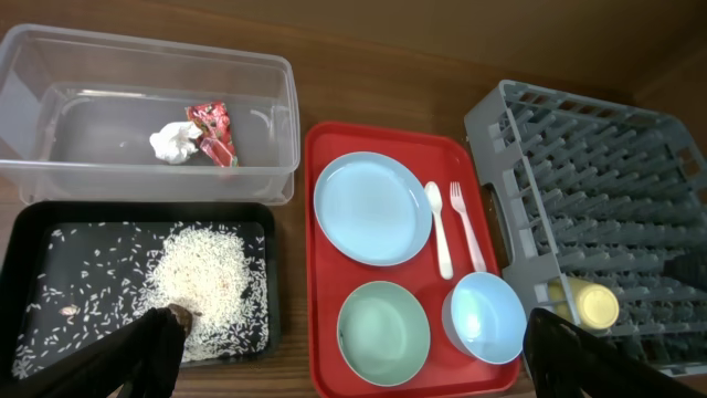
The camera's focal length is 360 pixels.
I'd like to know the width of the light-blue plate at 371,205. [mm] About 183 millimeters across.
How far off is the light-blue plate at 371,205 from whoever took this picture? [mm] Estimated at 547 millimeters.
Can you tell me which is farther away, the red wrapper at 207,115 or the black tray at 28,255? I'd go with the red wrapper.
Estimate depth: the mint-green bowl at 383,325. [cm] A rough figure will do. The camera is 47 centimeters from the mint-green bowl at 383,325.
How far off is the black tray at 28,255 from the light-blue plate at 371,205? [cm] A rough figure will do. Around 41 centimeters, point to point.
